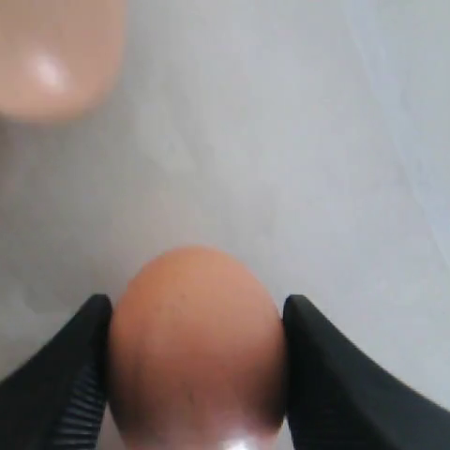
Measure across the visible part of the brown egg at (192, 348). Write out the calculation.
Physical size ≈ 3.9 cm
Edges: (109, 348), (285, 348)
Size in the image = 285 − 109 = 176 px
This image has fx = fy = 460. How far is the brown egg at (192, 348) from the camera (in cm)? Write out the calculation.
Distance = focal length × physical size / size in the image = 460 × 3.9 / 176 = 10.2 cm
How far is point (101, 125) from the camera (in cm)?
13.1
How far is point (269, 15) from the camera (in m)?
0.135
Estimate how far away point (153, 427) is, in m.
0.096
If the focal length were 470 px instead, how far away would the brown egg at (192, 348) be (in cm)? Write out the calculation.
Distance = focal length × physical size / size in the image = 470 × 3.9 / 176 = 10.4 cm
